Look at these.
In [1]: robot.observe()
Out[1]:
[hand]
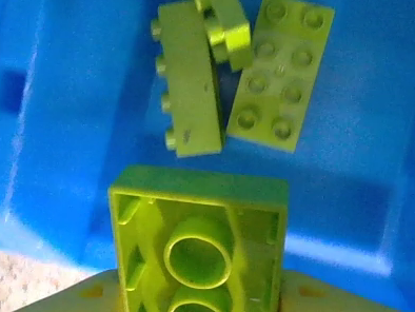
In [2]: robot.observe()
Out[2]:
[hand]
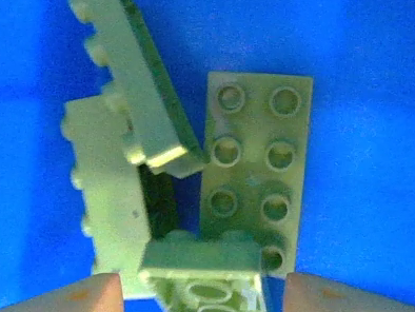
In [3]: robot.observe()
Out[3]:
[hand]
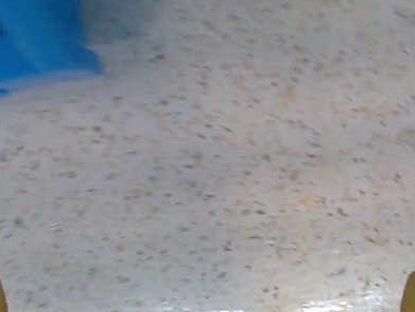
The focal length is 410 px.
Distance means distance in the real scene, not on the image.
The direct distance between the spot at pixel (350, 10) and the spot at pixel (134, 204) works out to 13 centimeters.
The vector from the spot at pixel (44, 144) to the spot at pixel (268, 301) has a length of 12 centimeters.
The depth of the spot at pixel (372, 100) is 18 centimeters.
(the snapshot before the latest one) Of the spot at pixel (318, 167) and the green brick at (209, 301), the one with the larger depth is the spot at pixel (318, 167).
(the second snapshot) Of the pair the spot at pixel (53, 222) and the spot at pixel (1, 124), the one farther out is the spot at pixel (53, 222).
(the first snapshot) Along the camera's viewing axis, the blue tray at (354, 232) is 20 centimeters out.
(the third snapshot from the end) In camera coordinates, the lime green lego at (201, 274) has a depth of 8 centimeters.
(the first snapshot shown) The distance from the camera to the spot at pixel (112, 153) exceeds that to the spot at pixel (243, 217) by 9 centimeters.
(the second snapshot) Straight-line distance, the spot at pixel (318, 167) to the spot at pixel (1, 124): 10 centimeters.
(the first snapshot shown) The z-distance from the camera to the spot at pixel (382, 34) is 19 centimeters.
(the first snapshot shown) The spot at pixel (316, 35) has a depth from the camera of 17 centimeters.
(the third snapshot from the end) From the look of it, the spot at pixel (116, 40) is 15 centimeters from the camera.
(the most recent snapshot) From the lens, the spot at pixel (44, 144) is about 19 centimeters away.
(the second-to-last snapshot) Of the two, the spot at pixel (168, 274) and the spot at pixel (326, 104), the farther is the spot at pixel (326, 104).
